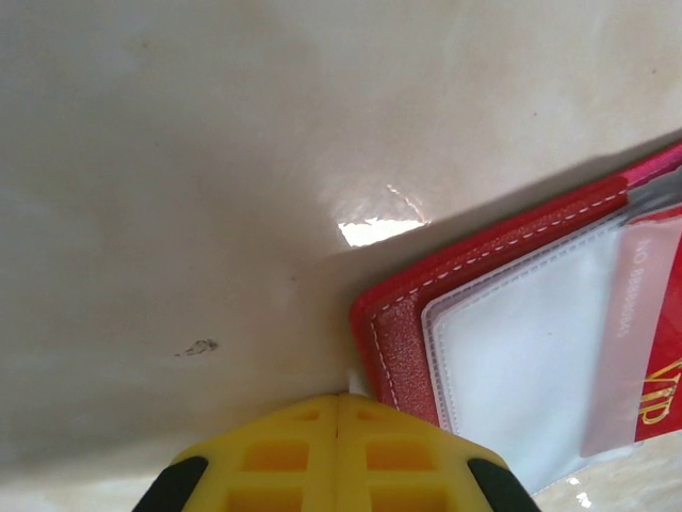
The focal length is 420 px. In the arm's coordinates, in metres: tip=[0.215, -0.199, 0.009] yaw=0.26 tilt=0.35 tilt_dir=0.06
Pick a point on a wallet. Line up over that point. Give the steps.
Wallet: at (529, 338)
Going straight down, the gripper lands at: (337, 412)
Offset right in the image ≈ 0.037 m
Offset up in the image ≈ 0.019 m
Image right, in the arm's axes = (cos(yaw), sin(yaw)) = (cos(0.26), sin(0.26)) = (0.966, 0.257)
Image up, in the arm's axes = (-sin(yaw), cos(yaw)) = (-0.257, 0.966)
Move = offset right · image right + offset up · image up = 0.037 · (0.966, 0.257) + 0.019 · (-0.257, 0.966) = (0.031, 0.028) m
Goal = tip + move = (0.215, -0.199) + (0.031, 0.028) = (0.246, -0.171) m
Length of the move = √(0.031² + 0.028²) = 0.042 m
Lined up before the move (within 0.02 m)? 0.042 ≥ 0.02, so no
